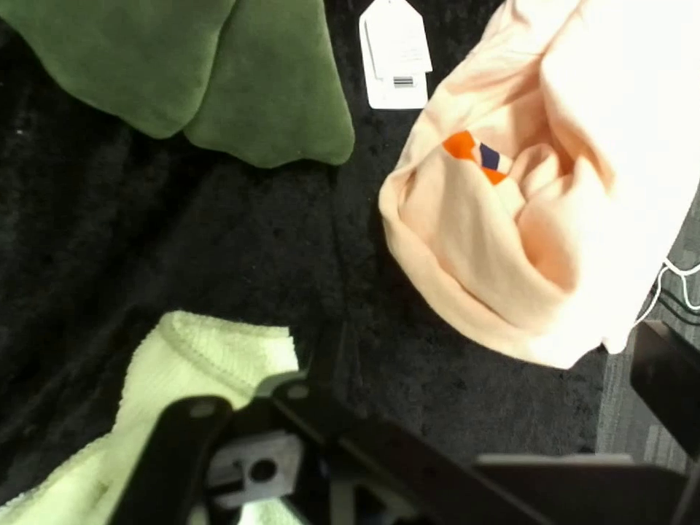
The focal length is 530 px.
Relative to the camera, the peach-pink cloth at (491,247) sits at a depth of 8.2 inches.
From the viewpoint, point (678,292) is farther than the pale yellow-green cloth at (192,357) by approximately 58.3 inches.
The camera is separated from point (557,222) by 8.1 inches.
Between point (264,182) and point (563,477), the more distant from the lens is point (264,182).
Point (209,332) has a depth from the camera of 8.4 inches.
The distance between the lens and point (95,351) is 8.0 inches.
